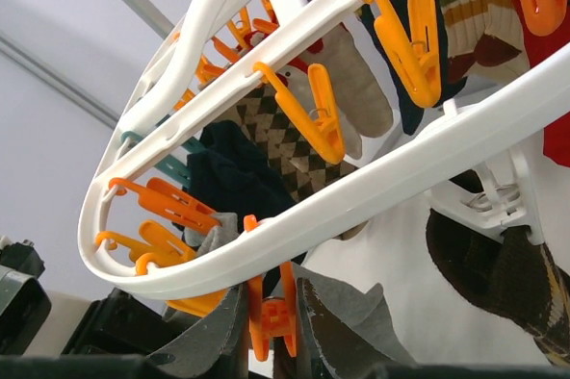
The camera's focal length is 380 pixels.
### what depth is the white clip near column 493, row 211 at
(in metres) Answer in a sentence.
From where the picture was taken, the white clip near column 493, row 211 is about 0.158 meters away.

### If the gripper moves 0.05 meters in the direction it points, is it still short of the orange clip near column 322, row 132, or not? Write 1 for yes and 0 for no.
1

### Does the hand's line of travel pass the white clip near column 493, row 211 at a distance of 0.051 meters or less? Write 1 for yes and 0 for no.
0

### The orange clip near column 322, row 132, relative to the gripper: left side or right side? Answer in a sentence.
Horizontally, the orange clip near column 322, row 132 is offset from the gripper to the right.

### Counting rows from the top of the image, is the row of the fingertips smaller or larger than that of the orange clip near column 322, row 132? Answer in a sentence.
The row number is larger for the fingertips.

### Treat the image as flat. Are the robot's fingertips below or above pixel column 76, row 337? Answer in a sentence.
In the image, the robot's fingertips are above pixel column 76, row 337.

